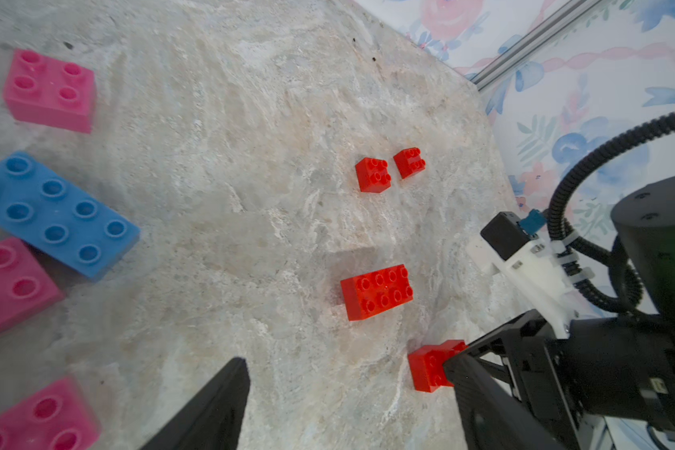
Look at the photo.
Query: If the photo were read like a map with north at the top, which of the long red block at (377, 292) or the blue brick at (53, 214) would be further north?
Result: the blue brick
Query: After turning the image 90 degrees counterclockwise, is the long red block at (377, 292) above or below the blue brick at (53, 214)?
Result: above
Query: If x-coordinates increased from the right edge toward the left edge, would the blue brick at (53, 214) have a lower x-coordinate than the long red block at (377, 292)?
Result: no
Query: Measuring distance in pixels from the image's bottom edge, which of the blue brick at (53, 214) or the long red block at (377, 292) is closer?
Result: the long red block
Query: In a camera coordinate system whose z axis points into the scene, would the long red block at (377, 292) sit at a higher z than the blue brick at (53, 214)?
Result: yes
